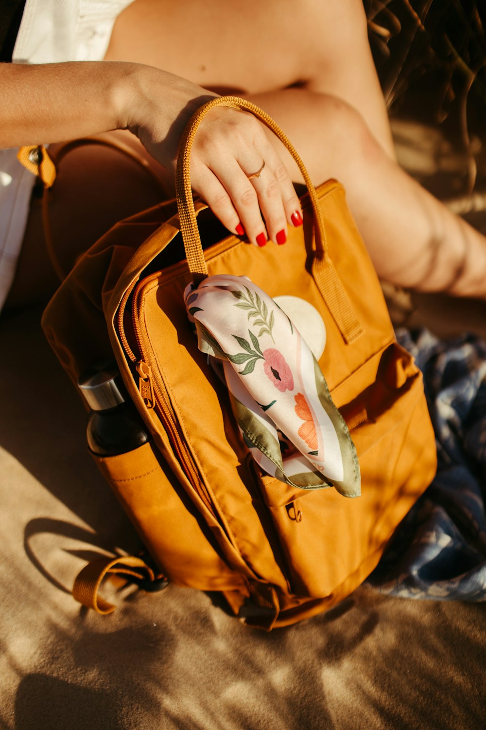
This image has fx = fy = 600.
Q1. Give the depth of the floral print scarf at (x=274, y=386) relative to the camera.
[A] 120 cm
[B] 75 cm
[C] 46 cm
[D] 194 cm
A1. C

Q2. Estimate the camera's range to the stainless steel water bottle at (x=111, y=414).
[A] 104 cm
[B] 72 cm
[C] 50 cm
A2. C

